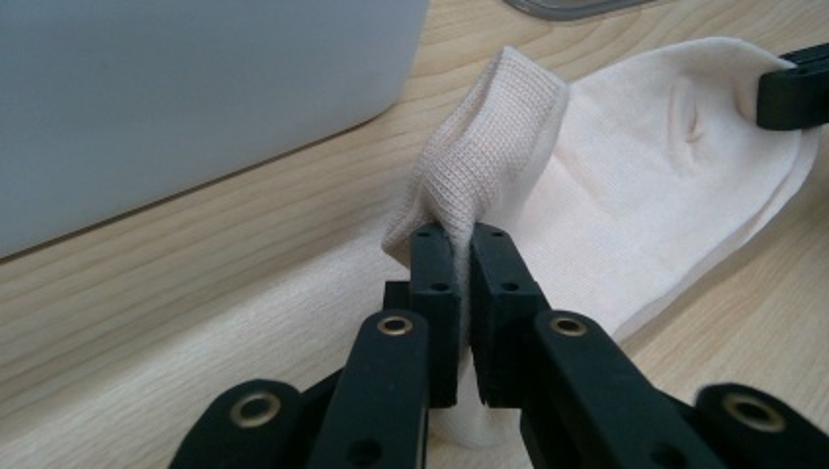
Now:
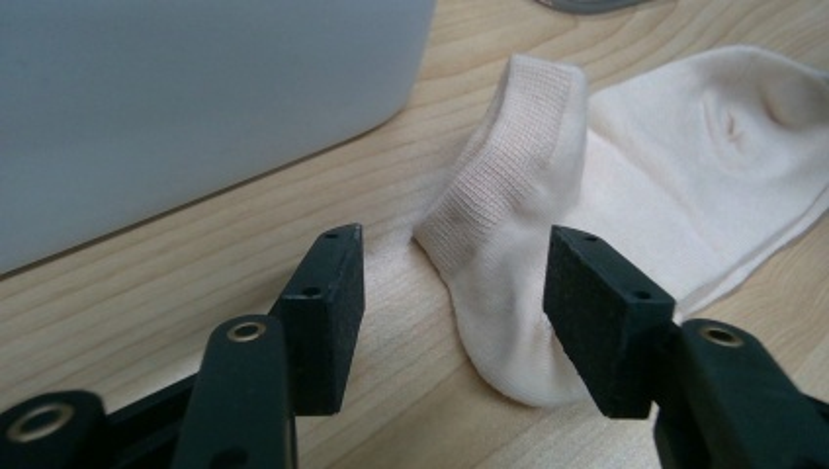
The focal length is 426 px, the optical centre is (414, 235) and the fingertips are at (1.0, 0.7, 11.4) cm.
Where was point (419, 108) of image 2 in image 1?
[410, 102]
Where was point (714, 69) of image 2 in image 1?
[688, 61]
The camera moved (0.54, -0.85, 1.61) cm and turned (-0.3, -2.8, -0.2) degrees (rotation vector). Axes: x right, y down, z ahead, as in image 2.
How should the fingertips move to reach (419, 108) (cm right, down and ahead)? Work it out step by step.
Match in image 1: (410, 102)
Lens distortion: small
Corrected for the turn = (410, 102) rotated by (0.3, 2.8, 0.2) degrees = (431, 99)
Shift in x = 431 − 419 = 12 px
Pixels from centre = 431 − 414 = 17 px
Depth = (focal length × move right − pixels from centre × move ahead) ÷ shift = (426 × 0.54 − 17 × 1.61) ÷ 12 = (230.04 − 27.37) ÷ 12 = 202.67 ÷ 12 = 16.9 cm
Right of the camera = (x − centre x) × depth ÷ focal length = (419 − 414) × 16.9 ÷ 426 = 0.2 cm
Down from the camera = (y − centre y) × depth ÷ focal length = (108 − 235) × 16.9 ÷ 426 = -5.0 cm
Offset = (right, down, depth) − fingertips = (0.2, -5.0, 16.9) − (1.0, 0.7, 11.4) = (-0.8, -5.7, 5.5) cm
If I closed now, would that point be between the fingertips? no
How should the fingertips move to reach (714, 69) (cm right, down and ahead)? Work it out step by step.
Match in image 1: (688, 61)
Lens distortion: too large to triangulate
Depth ≈ 19.3 cm
Right of the camera = (x − centre x) × depth ÷ focal length = (714 − 414) × 19.3 ÷ 426 = 13.6 cm
Down from the camera = (y − centre y) × depth ÷ focal length = (69 − 235) × 19.3 ÷ 426 = -7.5 cm
Offset = (right, down, depth) − fingertips = (13.6, -7.5, 19.3) − (1.0, 0.7, 11.4) = (12.6, -8.2, 7.9) cm
If I closed now, would that point be between the fingertips? no
